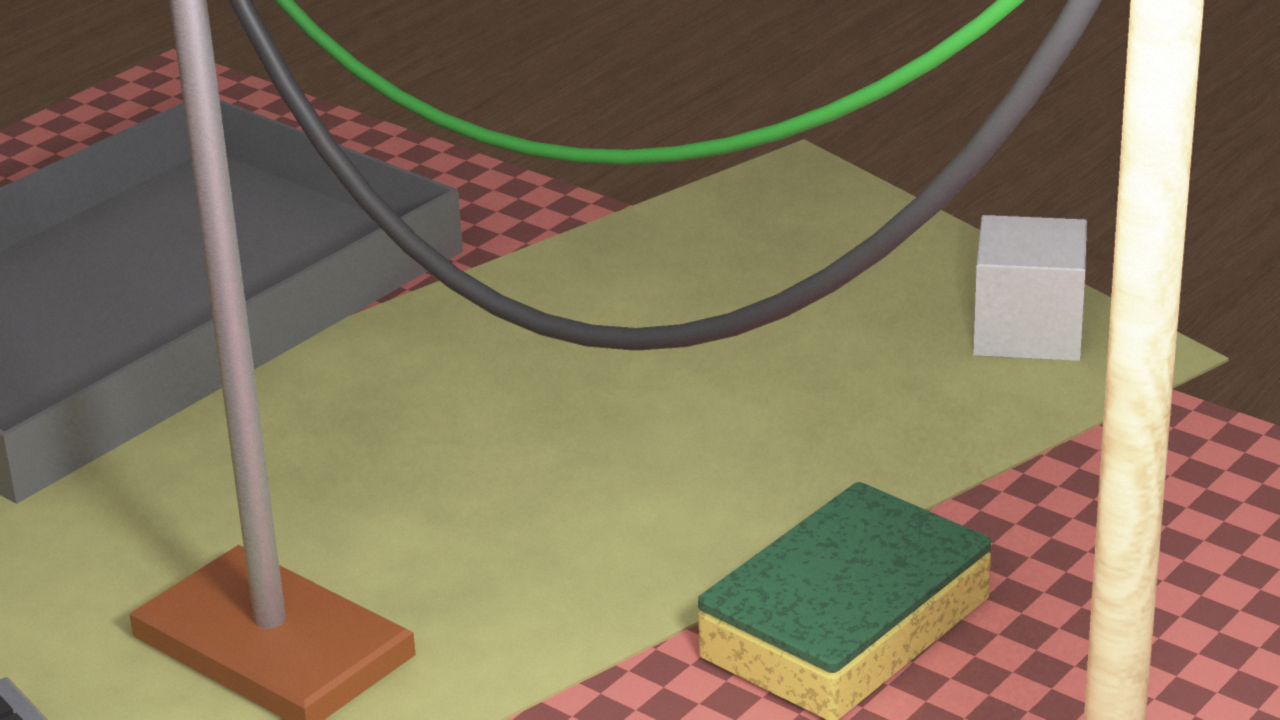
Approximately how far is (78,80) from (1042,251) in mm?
2126

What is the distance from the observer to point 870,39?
3.161 metres

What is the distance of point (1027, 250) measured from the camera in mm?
1210

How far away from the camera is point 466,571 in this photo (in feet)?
3.590

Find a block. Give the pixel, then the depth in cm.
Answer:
(1030,288), 120.2 cm

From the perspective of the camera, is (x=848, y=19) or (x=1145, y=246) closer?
(x=1145, y=246)

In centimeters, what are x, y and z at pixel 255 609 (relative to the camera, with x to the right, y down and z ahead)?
(-14.9, 9.7, 103.7)

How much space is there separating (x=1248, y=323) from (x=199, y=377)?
1571 millimetres

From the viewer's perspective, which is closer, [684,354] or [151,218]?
[684,354]

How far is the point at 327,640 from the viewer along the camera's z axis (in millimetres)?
1032

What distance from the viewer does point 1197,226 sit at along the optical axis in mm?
2740

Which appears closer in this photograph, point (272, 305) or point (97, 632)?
point (97, 632)

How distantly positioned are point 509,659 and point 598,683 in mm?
38

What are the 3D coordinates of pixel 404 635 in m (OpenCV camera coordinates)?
(-0.091, 0.107, 1.035)

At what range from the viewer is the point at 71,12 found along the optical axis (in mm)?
3313

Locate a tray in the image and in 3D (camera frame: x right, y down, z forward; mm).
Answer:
(145, 282), at (-242, -38, 1306)

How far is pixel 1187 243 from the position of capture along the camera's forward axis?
8.890ft

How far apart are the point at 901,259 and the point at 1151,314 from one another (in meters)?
0.616

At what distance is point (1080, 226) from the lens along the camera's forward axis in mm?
1227
